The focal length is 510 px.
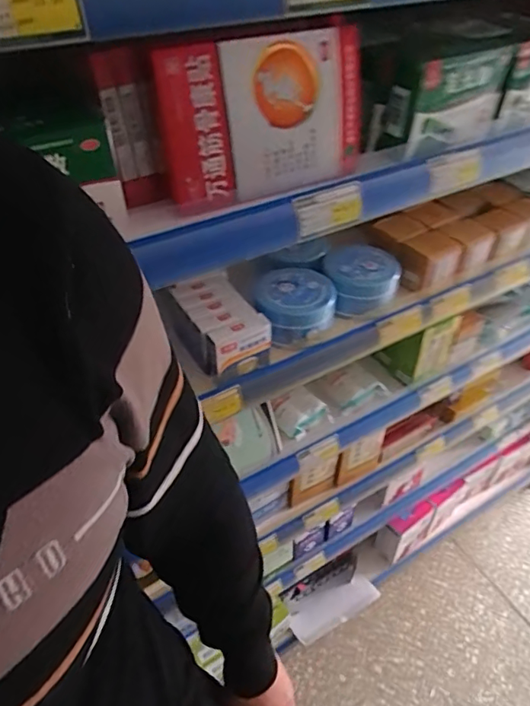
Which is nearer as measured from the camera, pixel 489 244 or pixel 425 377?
pixel 489 244

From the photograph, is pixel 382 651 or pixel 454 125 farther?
pixel 382 651

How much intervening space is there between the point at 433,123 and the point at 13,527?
488mm

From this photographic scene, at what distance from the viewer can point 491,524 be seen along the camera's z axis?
1.431 meters

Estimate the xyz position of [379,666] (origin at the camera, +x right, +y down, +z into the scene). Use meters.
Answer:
(0.265, 0.726, 1.183)

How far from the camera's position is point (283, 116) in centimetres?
40.9

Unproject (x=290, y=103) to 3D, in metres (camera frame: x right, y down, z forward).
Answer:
(0.020, -0.199, 0.408)

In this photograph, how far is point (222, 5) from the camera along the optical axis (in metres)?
0.308

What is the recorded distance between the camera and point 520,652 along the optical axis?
1.204 meters

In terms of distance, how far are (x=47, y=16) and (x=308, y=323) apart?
0.373 metres

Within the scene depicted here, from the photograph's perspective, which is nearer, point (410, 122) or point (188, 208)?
point (188, 208)

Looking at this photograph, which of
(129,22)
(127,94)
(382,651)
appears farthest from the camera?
(382,651)

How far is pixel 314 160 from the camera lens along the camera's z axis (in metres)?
0.443

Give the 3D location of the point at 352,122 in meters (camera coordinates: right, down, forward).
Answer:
(0.077, -0.201, 0.446)

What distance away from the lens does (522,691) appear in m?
1.143

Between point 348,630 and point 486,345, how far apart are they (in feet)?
2.598

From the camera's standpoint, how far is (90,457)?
201mm

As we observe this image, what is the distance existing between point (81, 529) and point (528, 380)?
1.130 m

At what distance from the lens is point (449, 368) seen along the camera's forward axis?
0.827 metres

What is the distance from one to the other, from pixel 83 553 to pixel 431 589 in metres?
1.322

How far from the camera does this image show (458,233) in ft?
2.201

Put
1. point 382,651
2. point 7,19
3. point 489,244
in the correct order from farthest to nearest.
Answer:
point 382,651, point 489,244, point 7,19

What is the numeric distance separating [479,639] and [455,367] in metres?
0.798
